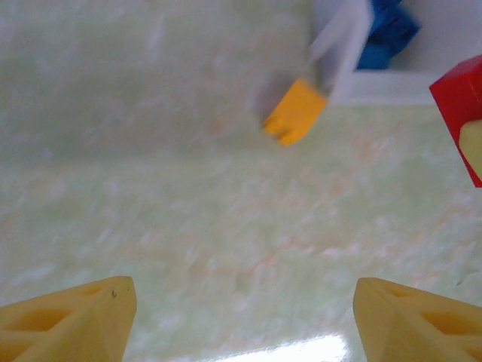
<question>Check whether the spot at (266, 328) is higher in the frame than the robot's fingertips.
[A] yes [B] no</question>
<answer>B</answer>
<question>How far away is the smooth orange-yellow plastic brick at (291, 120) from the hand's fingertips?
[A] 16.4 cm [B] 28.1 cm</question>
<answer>A</answer>
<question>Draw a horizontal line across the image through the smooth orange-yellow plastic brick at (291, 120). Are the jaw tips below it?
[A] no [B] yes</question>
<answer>B</answer>
